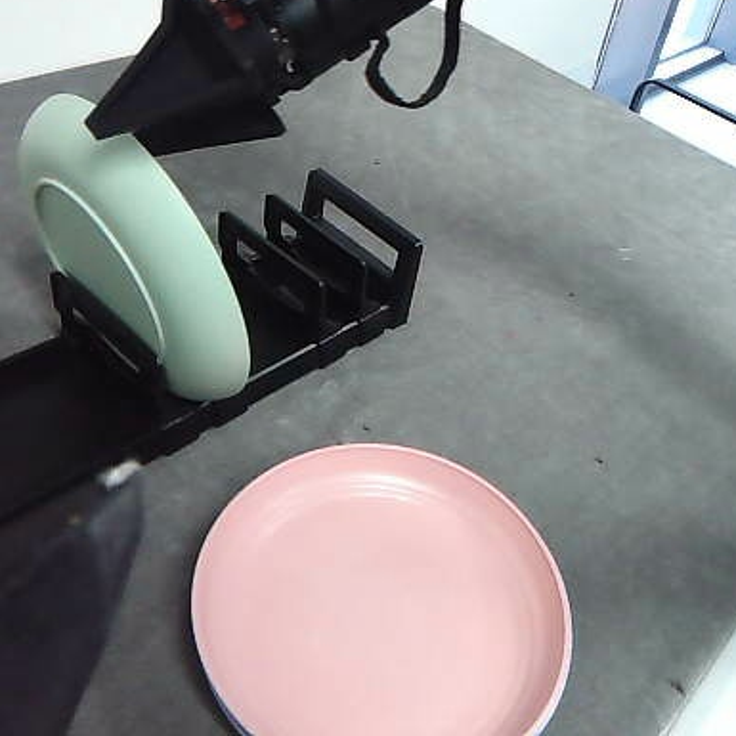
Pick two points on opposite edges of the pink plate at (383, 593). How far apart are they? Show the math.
Real span: about 20.4 cm
Edges: (192, 589), (564, 589)
Apparent span = 564 - 192 = 372 px
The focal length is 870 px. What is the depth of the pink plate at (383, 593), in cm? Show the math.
Distance = focal length * real span / apparent span = 870 * 20.4 / 372 = 47.7 cm
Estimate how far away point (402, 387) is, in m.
0.637
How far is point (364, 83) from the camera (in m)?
1.000
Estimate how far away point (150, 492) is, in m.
0.524
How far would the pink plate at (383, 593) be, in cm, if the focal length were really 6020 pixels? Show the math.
Distance = focal length * real span / apparent span = 6020 * 20.4 / 372 = 330.1 cm
